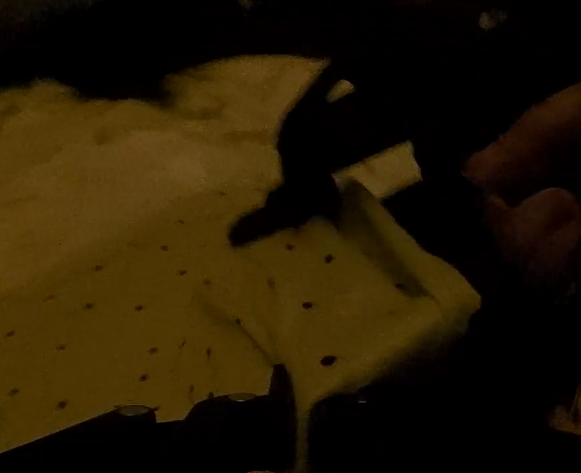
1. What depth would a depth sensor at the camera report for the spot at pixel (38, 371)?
It's about 24 centimeters away.
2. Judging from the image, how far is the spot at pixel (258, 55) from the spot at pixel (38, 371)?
Approximately 35 centimeters.
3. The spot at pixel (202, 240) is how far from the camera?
Looks like 30 centimeters.
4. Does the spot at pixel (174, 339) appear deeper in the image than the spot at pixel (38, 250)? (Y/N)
N
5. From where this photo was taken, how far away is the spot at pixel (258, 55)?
46 centimeters.
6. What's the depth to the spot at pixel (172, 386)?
Somewhere near 23 centimeters.
